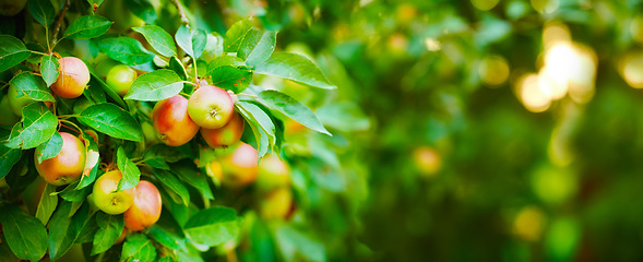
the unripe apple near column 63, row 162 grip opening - 5 centimeters
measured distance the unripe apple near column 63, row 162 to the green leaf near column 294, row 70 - 23 centimeters
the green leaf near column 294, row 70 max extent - 8 centimeters
